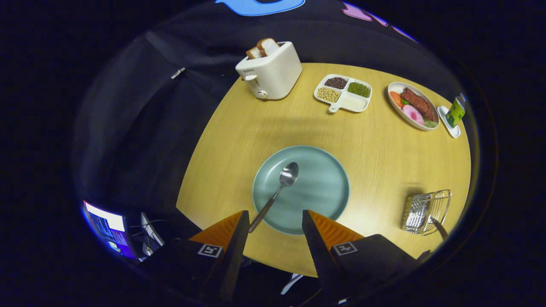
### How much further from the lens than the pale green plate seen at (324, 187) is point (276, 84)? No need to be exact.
approximately 7 cm

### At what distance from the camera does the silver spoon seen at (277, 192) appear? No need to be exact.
approximately 29 cm

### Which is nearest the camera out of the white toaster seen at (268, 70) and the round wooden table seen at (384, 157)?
the round wooden table

